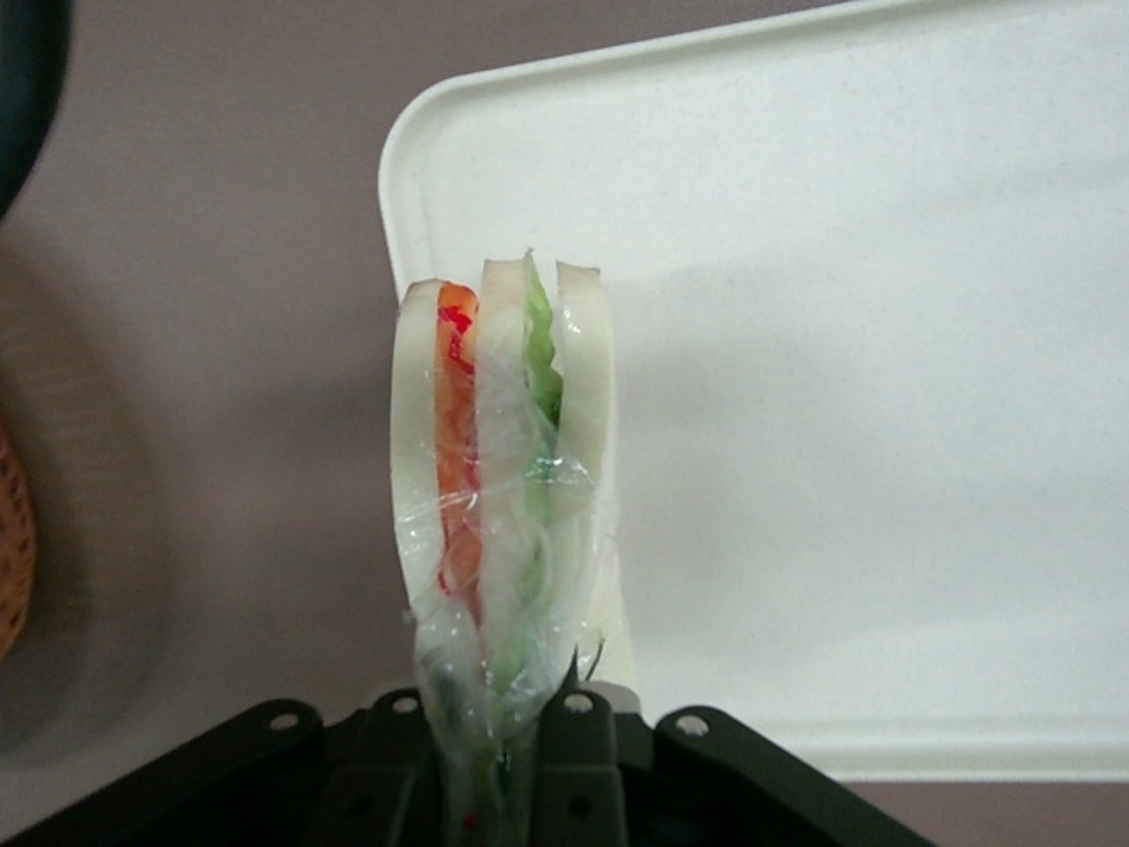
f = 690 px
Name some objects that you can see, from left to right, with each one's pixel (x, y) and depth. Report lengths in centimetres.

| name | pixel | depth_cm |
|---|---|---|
| brown wicker basket | [16, 521] | 26.4 |
| white tray | [865, 265] | 22.1 |

